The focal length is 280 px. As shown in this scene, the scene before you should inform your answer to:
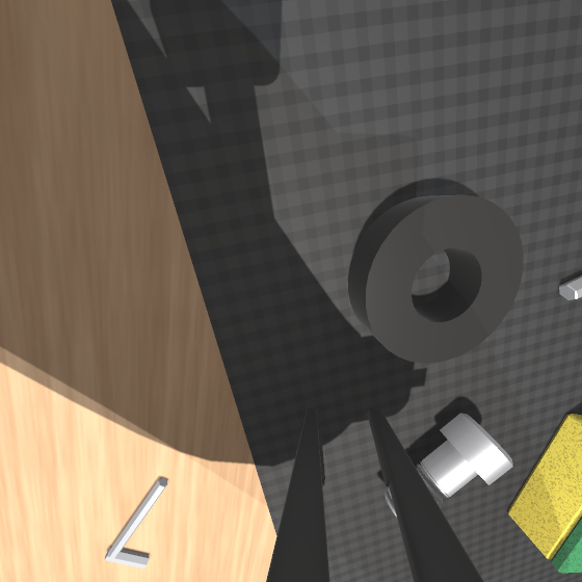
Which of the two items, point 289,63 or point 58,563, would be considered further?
point 58,563

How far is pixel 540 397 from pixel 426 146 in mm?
170

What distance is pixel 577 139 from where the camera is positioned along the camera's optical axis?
0.422 ft

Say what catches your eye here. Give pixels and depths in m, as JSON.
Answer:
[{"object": "hex key", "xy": [131, 527], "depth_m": 0.143}, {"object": "bolt", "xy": [460, 459], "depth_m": 0.147}]

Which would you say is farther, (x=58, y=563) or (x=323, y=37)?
(x=58, y=563)

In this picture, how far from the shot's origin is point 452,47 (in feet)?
0.355

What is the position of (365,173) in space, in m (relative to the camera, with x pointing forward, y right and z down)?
(0.116, 0.030, -0.048)

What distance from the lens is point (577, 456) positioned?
174 millimetres

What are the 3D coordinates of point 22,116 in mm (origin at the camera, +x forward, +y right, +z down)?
(92, -87, -56)

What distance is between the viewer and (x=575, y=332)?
164 mm

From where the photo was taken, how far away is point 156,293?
0.116 m

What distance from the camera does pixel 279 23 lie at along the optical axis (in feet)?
0.316

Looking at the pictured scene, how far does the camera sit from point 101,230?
106mm

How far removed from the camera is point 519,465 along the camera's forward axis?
7.53 inches

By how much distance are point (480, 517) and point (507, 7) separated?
0.945 ft

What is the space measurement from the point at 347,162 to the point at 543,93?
0.090 m

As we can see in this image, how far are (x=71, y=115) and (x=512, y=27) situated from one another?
0.166 metres

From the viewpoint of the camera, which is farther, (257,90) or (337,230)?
(337,230)
